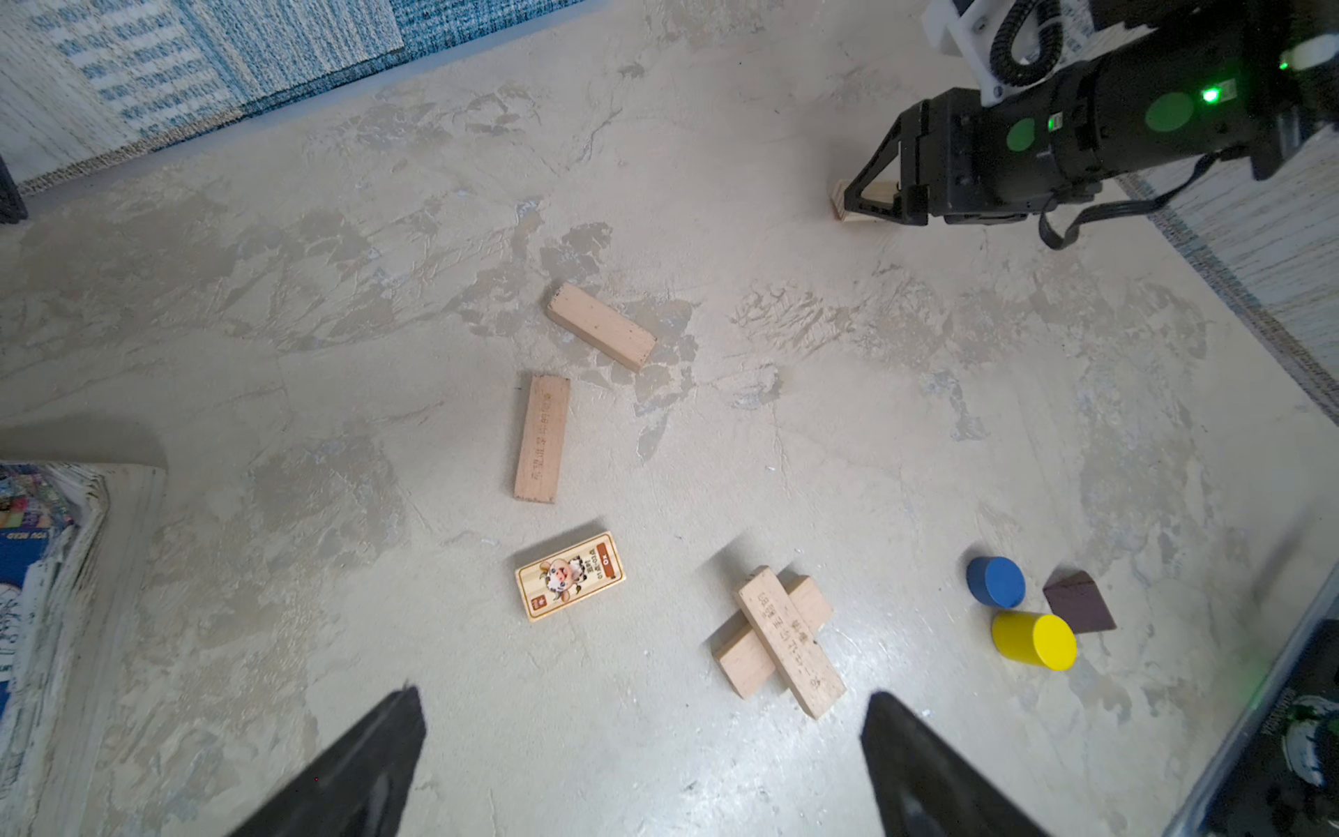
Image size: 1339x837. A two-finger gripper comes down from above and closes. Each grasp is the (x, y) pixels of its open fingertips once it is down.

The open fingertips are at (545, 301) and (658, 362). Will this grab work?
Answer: Yes

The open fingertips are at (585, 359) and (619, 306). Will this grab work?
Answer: Yes

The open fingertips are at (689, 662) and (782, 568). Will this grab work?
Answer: Yes

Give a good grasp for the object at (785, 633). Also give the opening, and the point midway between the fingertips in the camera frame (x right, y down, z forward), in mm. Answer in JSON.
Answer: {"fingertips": [[711, 691], [803, 609]], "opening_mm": 74, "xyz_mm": [70, 139, 285]}

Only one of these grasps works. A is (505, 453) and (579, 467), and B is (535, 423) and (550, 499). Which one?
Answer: A

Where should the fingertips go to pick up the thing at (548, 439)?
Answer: [[508, 437], [581, 446]]

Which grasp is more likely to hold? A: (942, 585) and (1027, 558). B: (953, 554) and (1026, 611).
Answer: A

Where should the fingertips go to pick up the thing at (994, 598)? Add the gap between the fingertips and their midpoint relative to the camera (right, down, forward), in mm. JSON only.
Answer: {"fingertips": [[958, 604], [1018, 561]], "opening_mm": 59, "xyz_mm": [238, 115, 322]}

